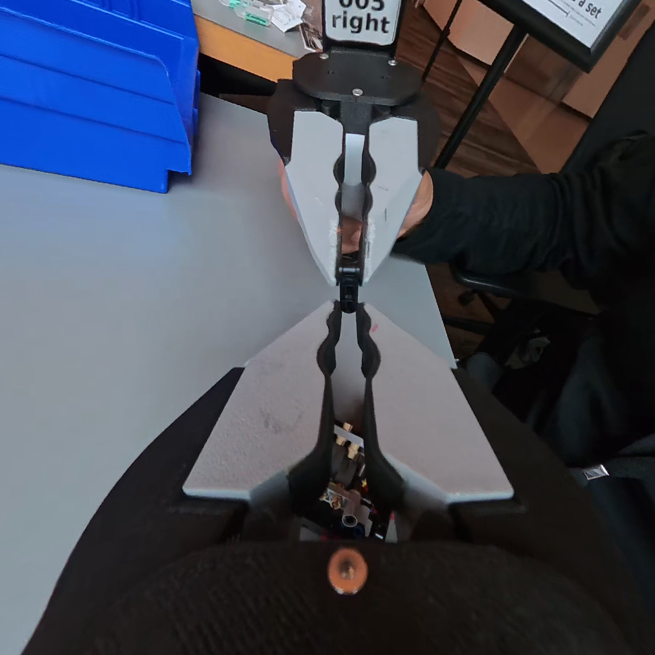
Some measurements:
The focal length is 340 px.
Subtracting the depth of the grey table at pixel [124, 304] from that of pixel [540, 36] gives 27.2 cm.
Subtracting the depth of the partly built lego assembly at pixel [347, 478] from that of pixel [490, 277] gives 23.9 cm.
Subtracting the depth of the small black lego beam at pixel [348, 288] from that of pixel [281, 8] gives 28.9 cm.
Subtracting the depth of pixel [25, 214] from that of pixel [459, 355] gives 100.7 cm.
Subtracting the depth of pixel [433, 113] from that of pixel [646, 402] gives 5.1 cm.
